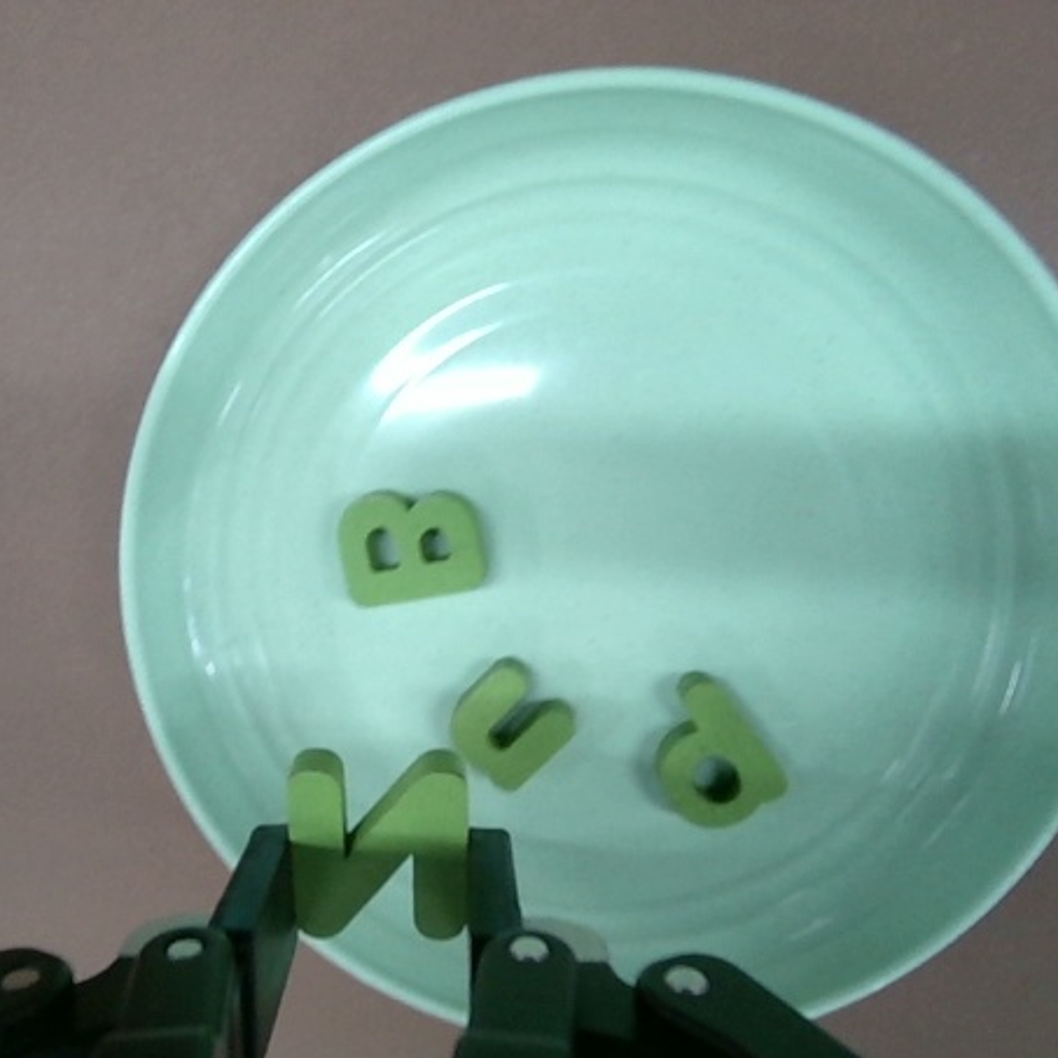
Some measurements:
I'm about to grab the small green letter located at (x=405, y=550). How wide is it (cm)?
Roughly 3 cm.
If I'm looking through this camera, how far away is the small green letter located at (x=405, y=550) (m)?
That's 0.20 m.
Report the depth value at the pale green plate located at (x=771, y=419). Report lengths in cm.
It's about 19 cm away.
